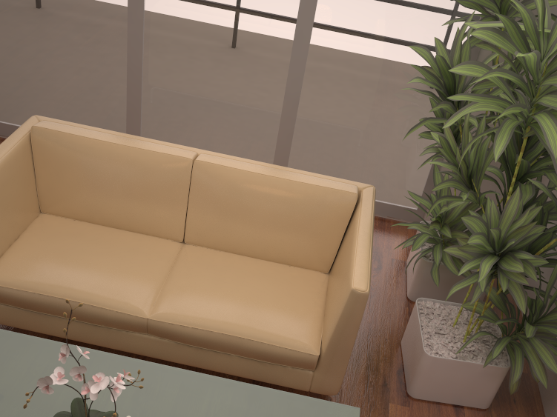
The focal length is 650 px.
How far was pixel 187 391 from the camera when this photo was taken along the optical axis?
2.30m

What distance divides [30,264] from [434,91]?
99.3 inches

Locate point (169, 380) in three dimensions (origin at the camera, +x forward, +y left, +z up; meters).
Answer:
(2.34, 0.40, -0.62)

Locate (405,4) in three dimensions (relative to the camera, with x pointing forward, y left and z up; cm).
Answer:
(379, -72, 115)

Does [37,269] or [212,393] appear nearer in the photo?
[212,393]

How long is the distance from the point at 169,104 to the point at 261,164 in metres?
1.32

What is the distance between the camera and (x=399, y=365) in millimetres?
3359

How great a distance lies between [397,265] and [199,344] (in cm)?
169

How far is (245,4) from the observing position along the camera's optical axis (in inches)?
155

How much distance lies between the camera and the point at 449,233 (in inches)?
129

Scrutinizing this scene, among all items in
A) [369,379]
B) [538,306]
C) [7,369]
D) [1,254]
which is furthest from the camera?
[369,379]

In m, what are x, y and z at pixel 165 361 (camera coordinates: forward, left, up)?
(3.14, 0.55, -0.75)

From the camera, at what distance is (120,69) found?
14.0 ft

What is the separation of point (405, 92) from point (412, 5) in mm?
517

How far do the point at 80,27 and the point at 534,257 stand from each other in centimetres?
305

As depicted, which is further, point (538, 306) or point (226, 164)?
point (226, 164)

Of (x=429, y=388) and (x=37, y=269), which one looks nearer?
(x=37, y=269)

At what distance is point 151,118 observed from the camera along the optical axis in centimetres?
441

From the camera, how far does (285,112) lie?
423 cm

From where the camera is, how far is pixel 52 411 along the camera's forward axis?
215cm

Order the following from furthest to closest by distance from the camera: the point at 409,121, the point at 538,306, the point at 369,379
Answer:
1. the point at 409,121
2. the point at 369,379
3. the point at 538,306

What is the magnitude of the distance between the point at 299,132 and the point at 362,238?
5.19 feet

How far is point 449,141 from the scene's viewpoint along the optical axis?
2.69m
